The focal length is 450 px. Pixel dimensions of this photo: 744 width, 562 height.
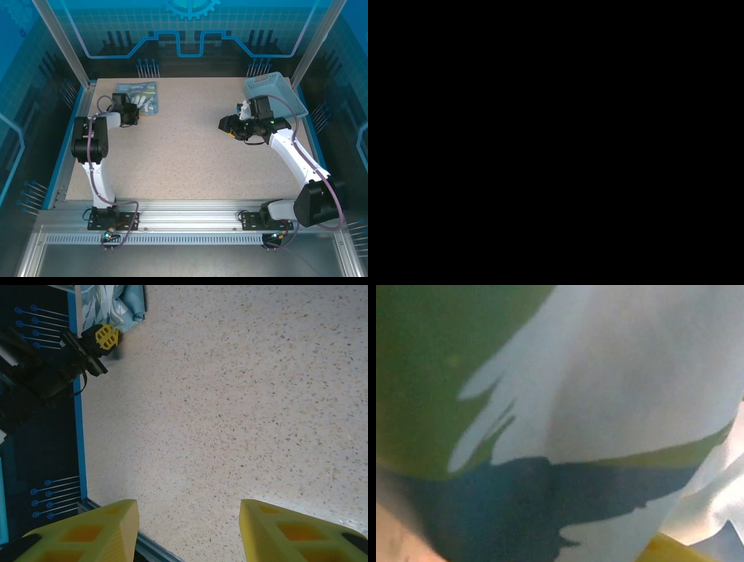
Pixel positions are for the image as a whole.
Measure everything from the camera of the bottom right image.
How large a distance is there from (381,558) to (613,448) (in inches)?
1.84

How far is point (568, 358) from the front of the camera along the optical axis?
63 millimetres

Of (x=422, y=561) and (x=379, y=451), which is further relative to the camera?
(x=422, y=561)

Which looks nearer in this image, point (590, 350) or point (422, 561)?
point (590, 350)

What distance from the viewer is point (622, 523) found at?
0.224 ft

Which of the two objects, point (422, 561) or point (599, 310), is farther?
point (422, 561)

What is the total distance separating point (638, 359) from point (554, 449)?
0.71 inches

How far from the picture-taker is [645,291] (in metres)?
0.06

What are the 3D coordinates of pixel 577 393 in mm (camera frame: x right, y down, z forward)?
(3, -4, 64)

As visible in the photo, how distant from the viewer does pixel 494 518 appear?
66 millimetres

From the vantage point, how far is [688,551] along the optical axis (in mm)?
77

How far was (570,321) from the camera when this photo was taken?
61mm

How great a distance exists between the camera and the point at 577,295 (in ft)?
0.20

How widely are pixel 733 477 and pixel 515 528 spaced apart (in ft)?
0.21

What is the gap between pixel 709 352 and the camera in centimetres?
6.7

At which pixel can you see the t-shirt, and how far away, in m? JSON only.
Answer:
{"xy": [606, 337], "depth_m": 0.064}

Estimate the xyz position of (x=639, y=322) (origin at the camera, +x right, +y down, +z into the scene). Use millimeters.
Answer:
(12, -15, 64)
